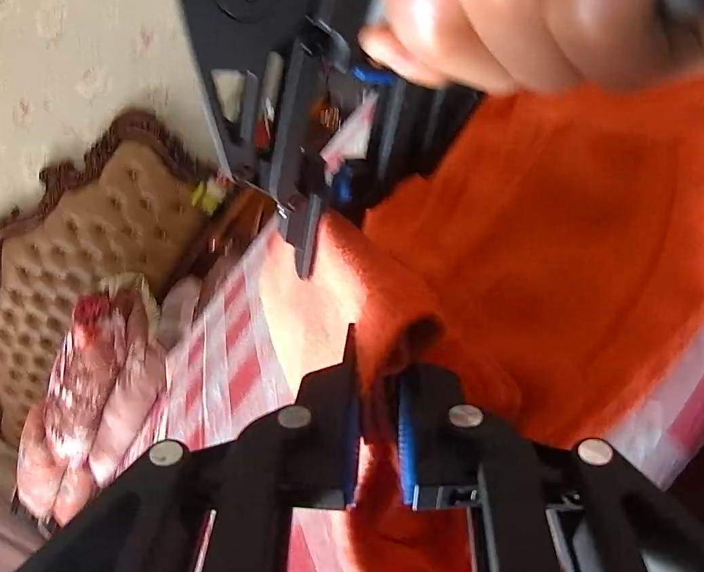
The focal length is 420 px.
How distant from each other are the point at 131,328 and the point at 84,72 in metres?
1.044

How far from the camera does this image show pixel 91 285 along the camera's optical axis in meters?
1.583

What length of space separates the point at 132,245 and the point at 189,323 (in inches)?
19.13

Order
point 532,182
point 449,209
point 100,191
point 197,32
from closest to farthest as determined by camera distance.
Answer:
1. point 197,32
2. point 532,182
3. point 449,209
4. point 100,191

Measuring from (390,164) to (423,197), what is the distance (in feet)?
0.340

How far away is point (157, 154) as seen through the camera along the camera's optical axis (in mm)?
1443

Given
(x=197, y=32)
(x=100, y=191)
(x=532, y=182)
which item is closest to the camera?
(x=197, y=32)

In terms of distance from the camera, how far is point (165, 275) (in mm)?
1632

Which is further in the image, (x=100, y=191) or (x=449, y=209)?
(x=100, y=191)

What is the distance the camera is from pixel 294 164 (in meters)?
0.149

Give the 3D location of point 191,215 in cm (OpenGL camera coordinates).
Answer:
(-64.0, 26.4, -155.9)

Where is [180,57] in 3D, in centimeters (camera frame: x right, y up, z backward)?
(-69.7, 87.0, -136.9)

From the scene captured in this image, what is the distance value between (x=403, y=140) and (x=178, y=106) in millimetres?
1606

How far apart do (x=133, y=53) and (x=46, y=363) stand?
1.524m

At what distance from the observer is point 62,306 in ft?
5.220

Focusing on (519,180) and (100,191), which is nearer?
(519,180)

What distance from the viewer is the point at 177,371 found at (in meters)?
0.624

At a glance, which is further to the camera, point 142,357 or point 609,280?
point 142,357

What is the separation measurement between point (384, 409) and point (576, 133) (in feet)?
0.543

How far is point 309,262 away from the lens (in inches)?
6.58

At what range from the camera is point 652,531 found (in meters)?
0.051

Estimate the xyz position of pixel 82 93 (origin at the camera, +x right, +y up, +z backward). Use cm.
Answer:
(-113.0, 73.3, -132.0)

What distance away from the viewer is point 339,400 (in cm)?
9.7
